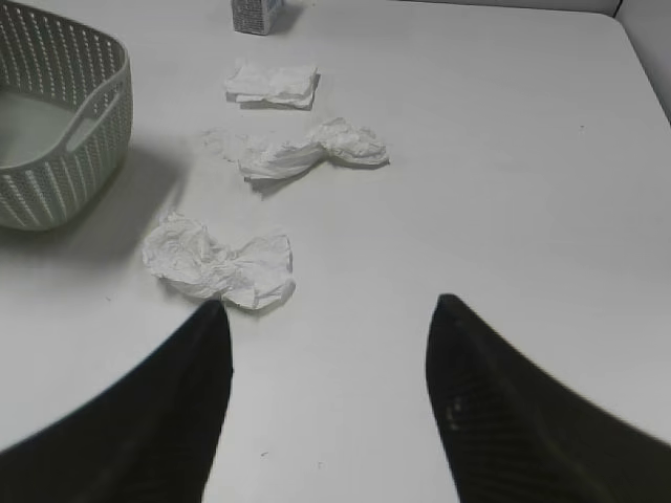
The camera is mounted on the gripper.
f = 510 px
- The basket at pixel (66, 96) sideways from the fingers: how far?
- Just about 23.0 cm to the left.
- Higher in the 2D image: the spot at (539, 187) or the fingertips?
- In the 2D image, the spot at (539, 187) appears higher than the fingertips.
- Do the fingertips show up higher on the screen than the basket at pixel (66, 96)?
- No.
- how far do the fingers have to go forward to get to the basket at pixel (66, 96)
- Around 37.8 cm to go.
